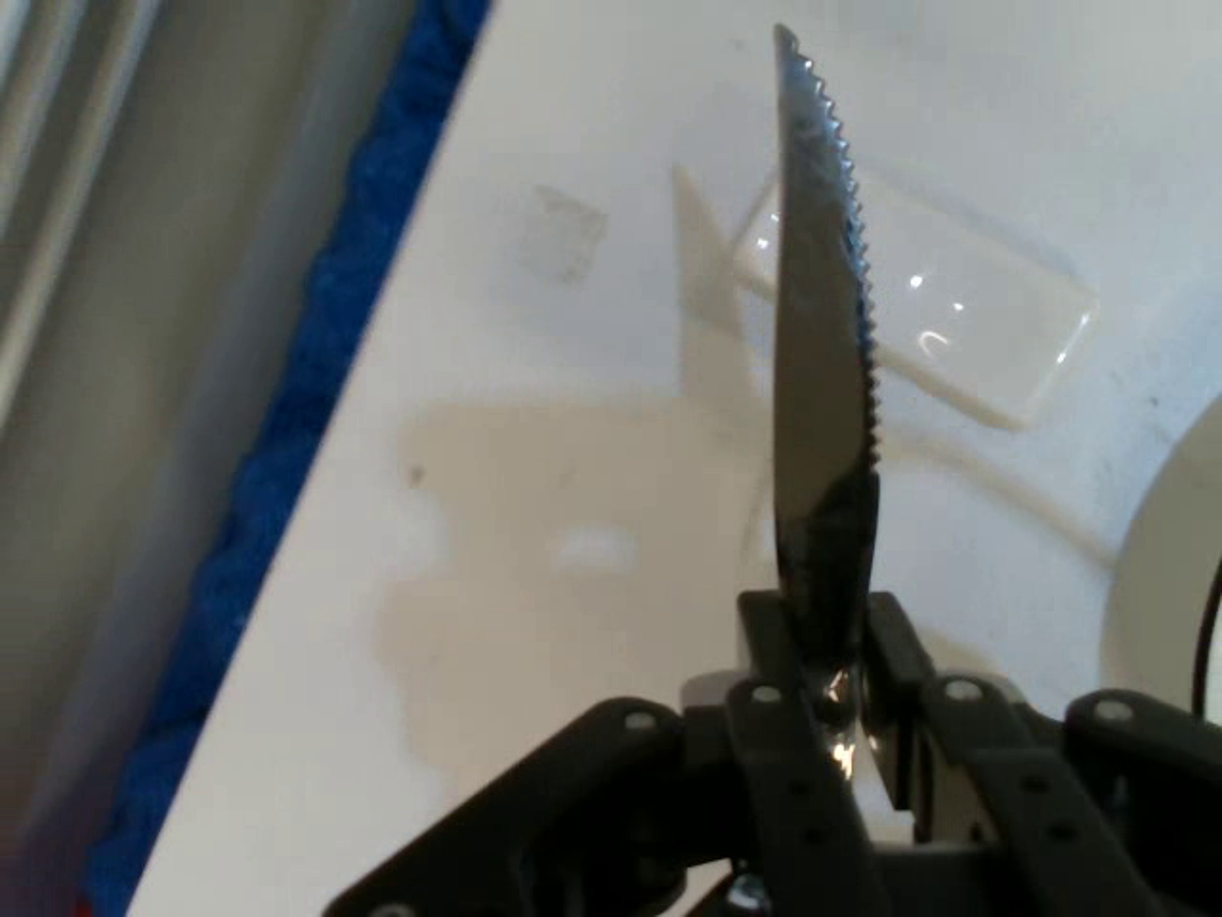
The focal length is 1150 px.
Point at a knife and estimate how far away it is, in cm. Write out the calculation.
Pixel: (825, 447)
Edges: (774, 386), (873, 386)
Size in the image = 873 - 774 = 99 px
True size ≈ 1.4 cm
Distance from the camera = focal length × true size / size in the image = 1150 × 1.4 / 99 = 16.3 cm
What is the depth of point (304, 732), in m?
0.303
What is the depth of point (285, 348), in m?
0.536
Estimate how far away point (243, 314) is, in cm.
49.3
